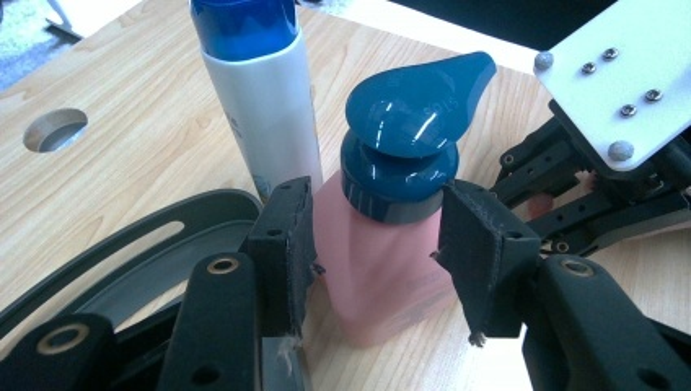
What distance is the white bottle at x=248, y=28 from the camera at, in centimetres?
10.4 centimetres.
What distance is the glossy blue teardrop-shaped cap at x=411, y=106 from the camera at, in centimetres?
9.4 centimetres.
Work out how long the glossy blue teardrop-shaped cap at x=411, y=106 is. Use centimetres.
3.8 centimetres.
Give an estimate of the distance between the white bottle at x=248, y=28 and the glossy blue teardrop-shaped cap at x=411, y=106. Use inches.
2.1 inches.
